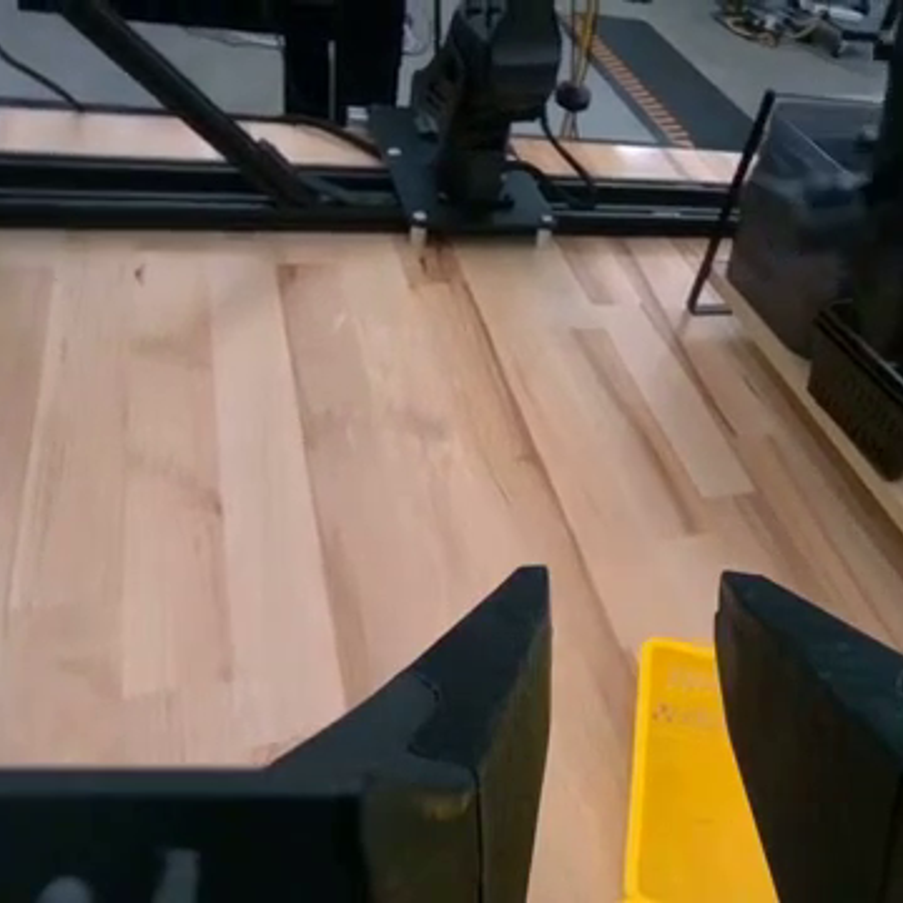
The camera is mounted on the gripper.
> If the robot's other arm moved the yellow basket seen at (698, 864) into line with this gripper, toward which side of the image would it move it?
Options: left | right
left
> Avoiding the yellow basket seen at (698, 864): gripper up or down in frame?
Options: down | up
up
